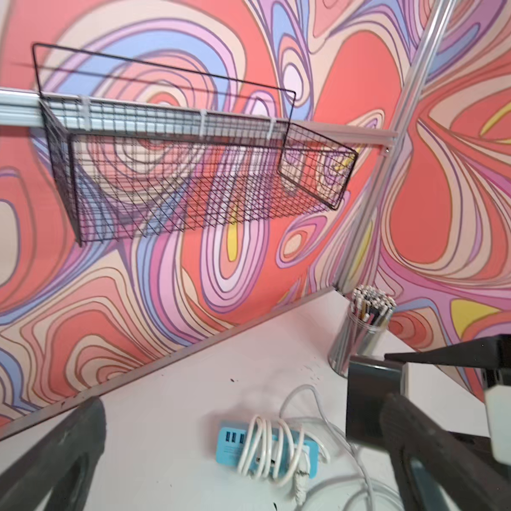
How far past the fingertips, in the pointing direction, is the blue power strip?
Along the gripper's pointing direction, the blue power strip lies ahead of the fingertips by 21.9 centimetres.

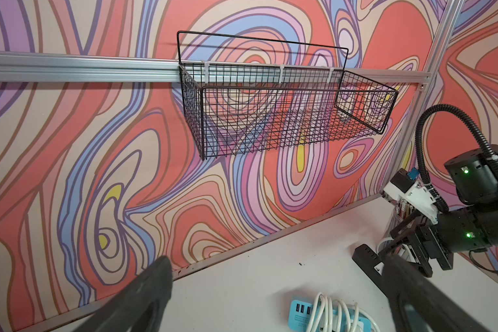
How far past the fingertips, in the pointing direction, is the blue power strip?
Along the gripper's pointing direction, the blue power strip lies ahead of the fingertips by 18.9 centimetres.

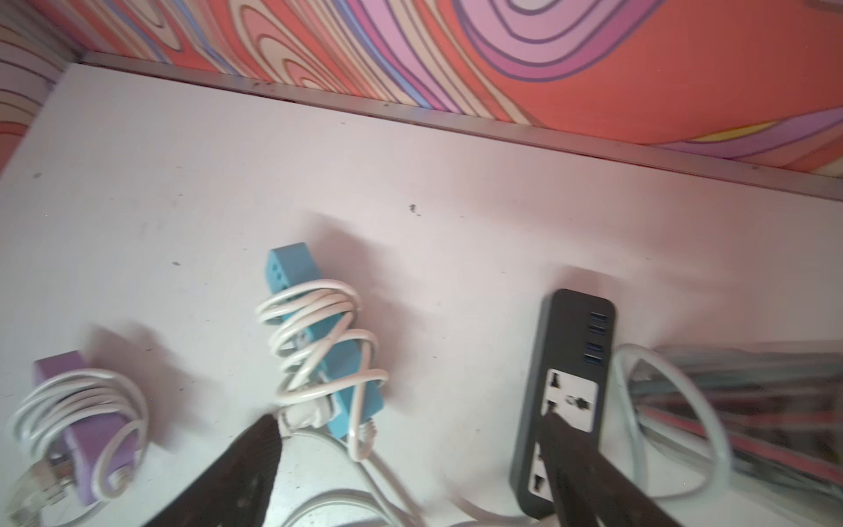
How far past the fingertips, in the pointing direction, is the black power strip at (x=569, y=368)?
Along the gripper's pointing direction, the black power strip at (x=569, y=368) lies ahead of the fingertips by 11.3 centimetres.

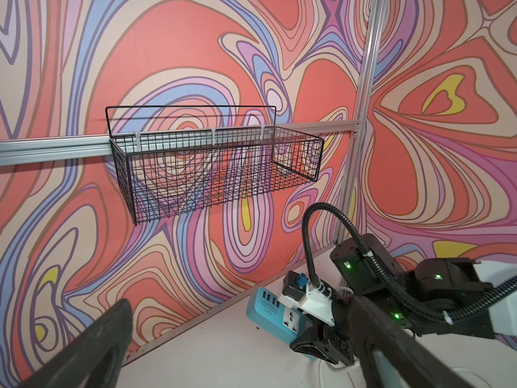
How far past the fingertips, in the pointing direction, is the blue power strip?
Along the gripper's pointing direction, the blue power strip lies ahead of the fingertips by 19.3 centimetres.

